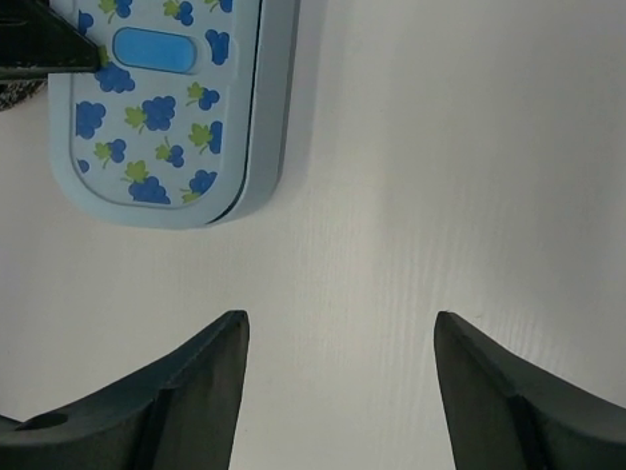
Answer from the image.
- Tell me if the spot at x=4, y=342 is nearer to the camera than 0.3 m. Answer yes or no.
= No.
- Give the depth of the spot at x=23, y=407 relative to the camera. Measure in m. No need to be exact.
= 0.47
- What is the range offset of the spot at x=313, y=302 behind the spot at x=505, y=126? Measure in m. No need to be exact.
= 0.06
